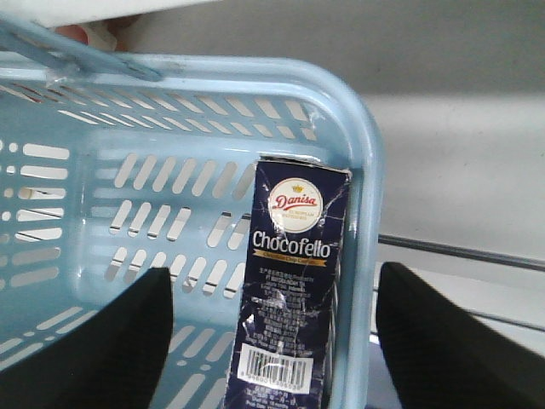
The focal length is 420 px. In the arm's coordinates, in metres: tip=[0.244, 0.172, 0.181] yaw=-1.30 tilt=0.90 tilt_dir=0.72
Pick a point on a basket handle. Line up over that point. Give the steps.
Basket handle: pixel (23, 37)
Spot straight below the gripper: (350, 325)
Offset right in the image ≈ -0.105 m
Offset up in the image ≈ 0.112 m
Image right, in the arm's axes = (cos(yaw), sin(yaw)) = (cos(-1.30), sin(-1.30)) = (0.267, -0.964)
Image up, in the arm's axes = (-sin(yaw), cos(yaw)) = (0.964, 0.267)
Move = offset right · image right + offset up · image up = -0.105 · (0.267, -0.964) + 0.112 · (0.964, 0.267) = (0.080, 0.131) m
Target = tip + move = (0.244, 0.172) + (0.080, 0.131) = (0.324, 0.303) m
Distance to move = √(0.080² + 0.131²) = 0.153 m
Lined up already (within 0.02 m)? 0.153 ≥ 0.02, so no
